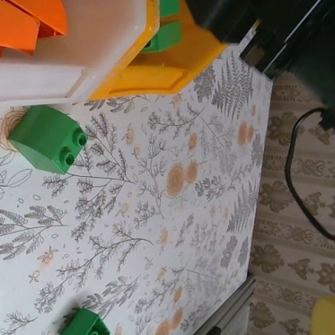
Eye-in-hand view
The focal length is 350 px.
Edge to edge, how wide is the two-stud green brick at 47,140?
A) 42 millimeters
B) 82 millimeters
A)
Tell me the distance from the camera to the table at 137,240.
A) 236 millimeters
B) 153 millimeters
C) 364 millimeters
C)
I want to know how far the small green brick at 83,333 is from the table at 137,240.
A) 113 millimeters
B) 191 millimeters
A)
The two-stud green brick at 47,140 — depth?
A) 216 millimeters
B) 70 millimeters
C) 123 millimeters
A)
